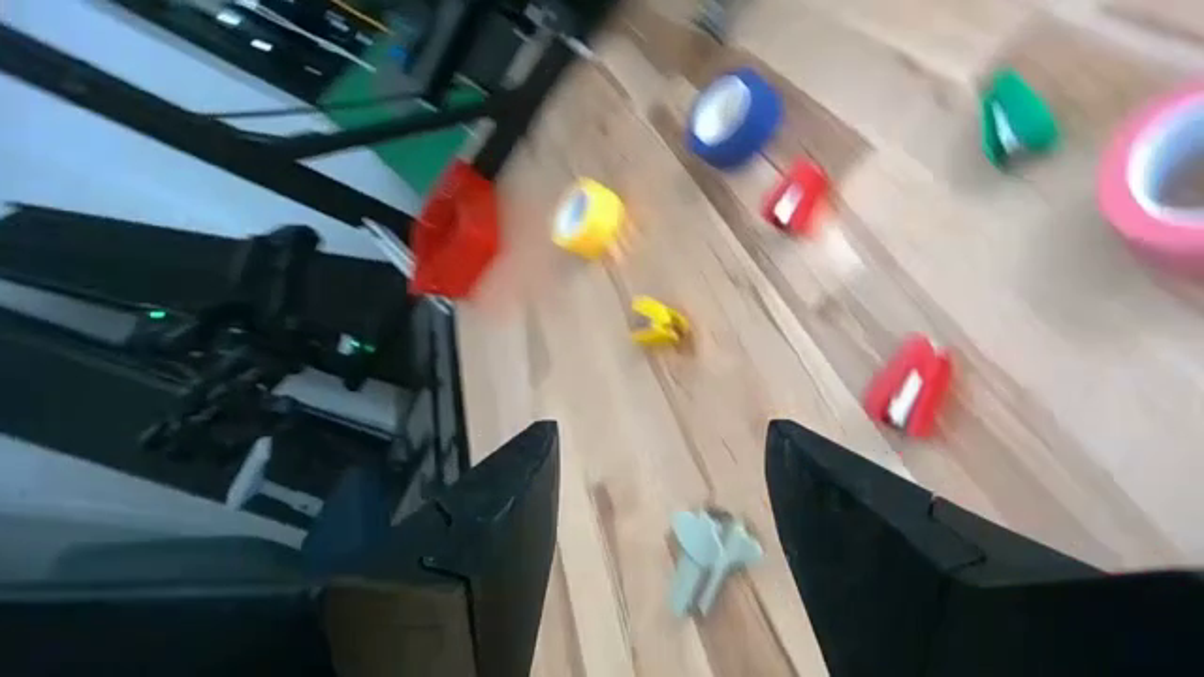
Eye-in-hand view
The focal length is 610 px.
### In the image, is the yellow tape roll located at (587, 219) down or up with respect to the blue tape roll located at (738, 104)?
down

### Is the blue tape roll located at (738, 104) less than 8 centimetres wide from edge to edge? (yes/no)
yes

